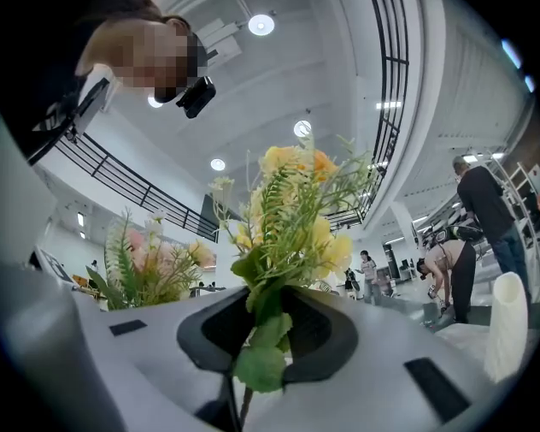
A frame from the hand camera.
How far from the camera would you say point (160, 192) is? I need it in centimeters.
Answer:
Roughly 361.9cm
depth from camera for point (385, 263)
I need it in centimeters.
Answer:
Roughly 419.8cm
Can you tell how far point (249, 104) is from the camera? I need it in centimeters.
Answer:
Roughly 356.2cm
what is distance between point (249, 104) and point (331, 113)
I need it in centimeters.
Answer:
Roughly 285.6cm
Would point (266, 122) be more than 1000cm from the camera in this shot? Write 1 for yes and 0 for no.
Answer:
0
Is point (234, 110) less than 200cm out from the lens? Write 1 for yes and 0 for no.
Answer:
0
